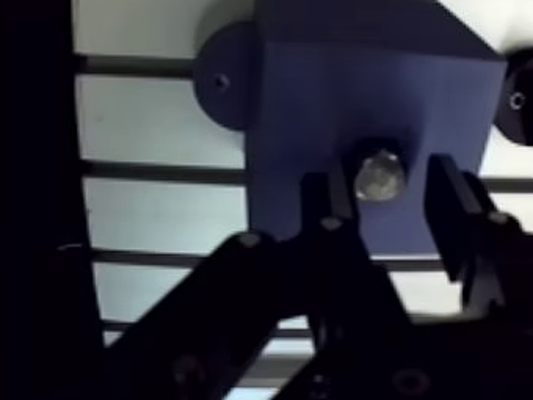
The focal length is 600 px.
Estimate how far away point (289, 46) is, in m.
0.17
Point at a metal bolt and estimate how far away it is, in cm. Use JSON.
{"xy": [380, 182], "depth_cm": 17.8}
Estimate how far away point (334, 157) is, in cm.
18.1
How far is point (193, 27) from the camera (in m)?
0.24
